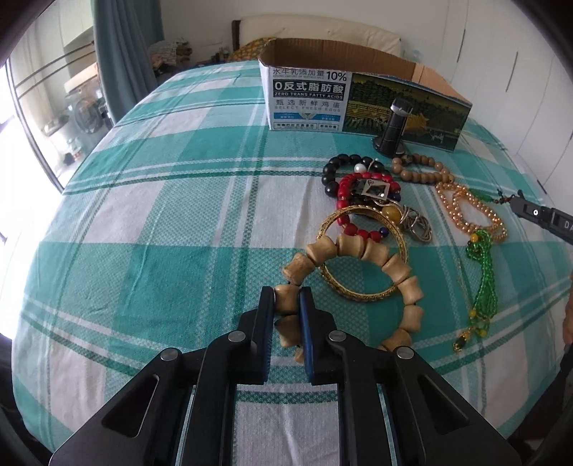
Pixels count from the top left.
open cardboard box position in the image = (358,104)
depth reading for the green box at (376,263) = Can't see any green box.
